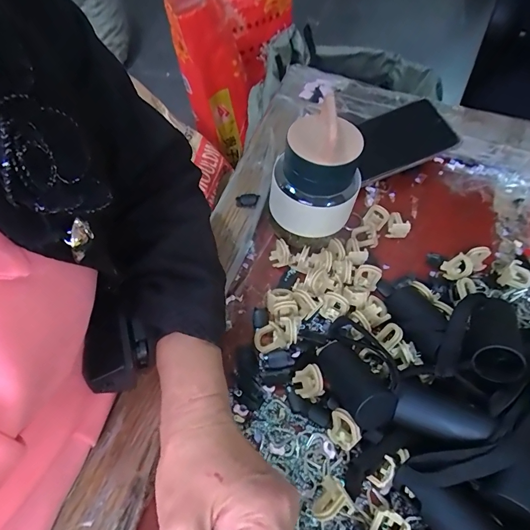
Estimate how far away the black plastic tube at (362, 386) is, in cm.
27.3
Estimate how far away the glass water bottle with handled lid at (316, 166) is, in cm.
32.3
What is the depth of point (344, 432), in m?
0.258
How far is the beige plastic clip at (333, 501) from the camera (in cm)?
24.1
